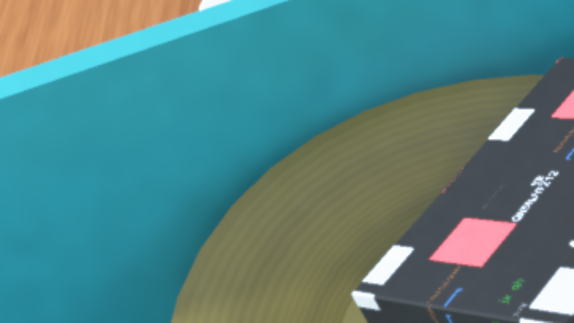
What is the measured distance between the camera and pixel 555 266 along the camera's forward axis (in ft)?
1.346

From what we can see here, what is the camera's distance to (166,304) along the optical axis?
558 millimetres

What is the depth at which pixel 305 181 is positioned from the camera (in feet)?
1.669

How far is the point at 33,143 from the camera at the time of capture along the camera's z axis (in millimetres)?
490

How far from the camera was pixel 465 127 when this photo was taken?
0.521 meters

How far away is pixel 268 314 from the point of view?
473 mm
